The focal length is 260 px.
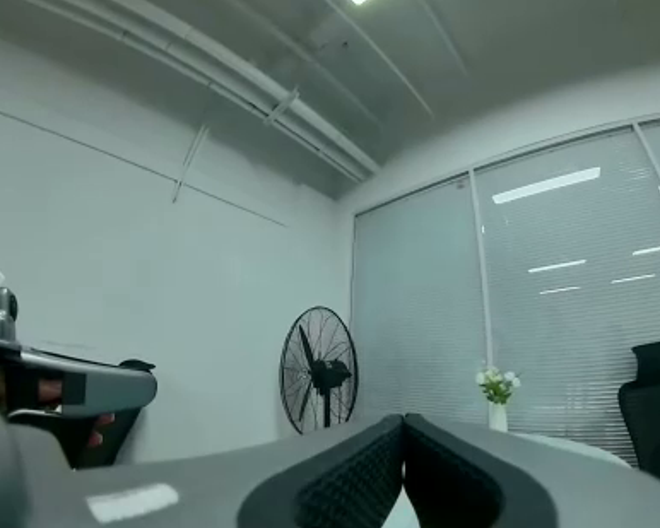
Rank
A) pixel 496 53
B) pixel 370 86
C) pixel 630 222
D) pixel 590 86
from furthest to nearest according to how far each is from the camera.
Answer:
pixel 370 86
pixel 496 53
pixel 590 86
pixel 630 222

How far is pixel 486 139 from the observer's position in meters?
1.507

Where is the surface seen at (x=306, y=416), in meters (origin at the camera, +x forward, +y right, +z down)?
(1.521, -0.186, 0.955)

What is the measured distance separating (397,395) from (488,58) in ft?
9.295

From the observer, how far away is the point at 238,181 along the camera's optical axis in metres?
1.980

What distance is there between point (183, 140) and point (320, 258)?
4.536 ft

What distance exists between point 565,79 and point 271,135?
2.372 m

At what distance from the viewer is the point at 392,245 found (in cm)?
191.1

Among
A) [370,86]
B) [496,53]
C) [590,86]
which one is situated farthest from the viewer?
[370,86]

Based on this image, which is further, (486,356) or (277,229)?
(277,229)

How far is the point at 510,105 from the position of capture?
4.650ft

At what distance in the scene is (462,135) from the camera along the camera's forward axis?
5.488ft

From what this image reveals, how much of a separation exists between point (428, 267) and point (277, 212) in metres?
1.266

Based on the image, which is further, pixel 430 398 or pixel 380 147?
pixel 380 147

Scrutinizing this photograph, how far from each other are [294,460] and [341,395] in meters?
1.809

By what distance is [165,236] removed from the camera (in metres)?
1.569

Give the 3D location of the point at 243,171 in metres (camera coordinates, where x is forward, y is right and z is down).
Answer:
(2.028, -0.684, -0.711)

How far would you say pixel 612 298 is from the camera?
2.404 ft

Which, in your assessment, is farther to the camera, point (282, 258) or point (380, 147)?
point (380, 147)

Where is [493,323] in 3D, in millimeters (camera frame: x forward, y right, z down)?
(1177, 868, 320)

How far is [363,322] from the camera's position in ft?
6.331

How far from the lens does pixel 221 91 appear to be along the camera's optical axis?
63.92 inches

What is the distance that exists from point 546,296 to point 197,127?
2533 mm
